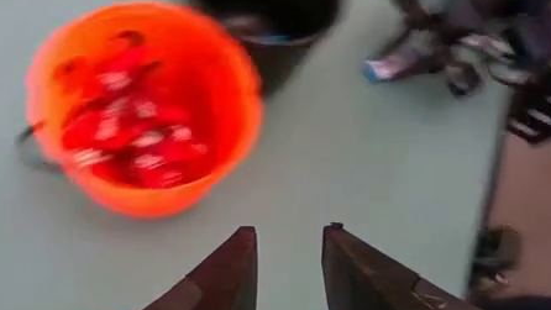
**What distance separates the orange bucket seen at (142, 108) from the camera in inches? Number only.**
15.4

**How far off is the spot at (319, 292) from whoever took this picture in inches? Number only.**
17.0

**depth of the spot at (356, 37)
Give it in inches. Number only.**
23.5

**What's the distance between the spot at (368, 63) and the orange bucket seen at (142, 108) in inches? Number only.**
13.1

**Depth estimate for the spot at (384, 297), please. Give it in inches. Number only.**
2.6

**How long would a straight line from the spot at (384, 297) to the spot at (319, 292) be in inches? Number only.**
15.2

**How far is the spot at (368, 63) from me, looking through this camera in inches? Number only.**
22.8

